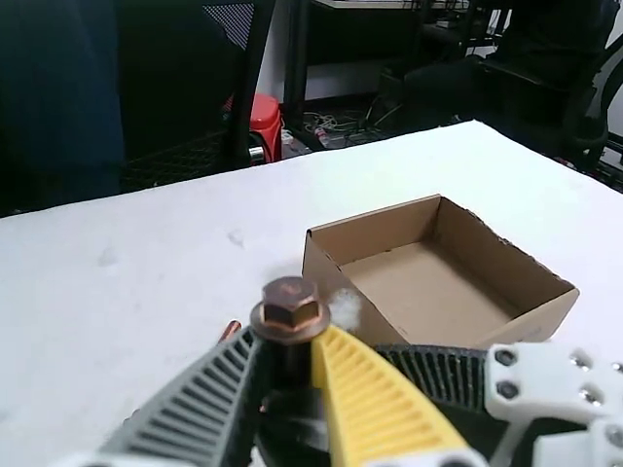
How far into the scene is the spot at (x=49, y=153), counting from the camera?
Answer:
0.424m
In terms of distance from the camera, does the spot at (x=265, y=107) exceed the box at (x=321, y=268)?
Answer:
yes
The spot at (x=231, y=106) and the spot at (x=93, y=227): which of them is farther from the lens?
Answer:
the spot at (x=231, y=106)
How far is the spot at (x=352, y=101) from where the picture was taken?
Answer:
2.066m
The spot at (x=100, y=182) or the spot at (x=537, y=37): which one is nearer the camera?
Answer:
the spot at (x=100, y=182)
